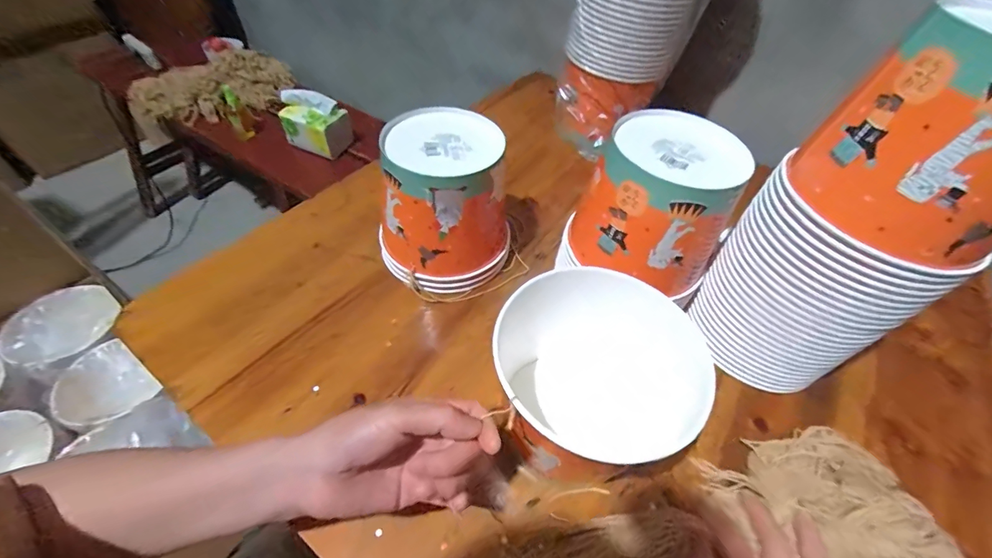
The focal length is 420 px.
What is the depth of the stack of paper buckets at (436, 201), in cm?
48.9
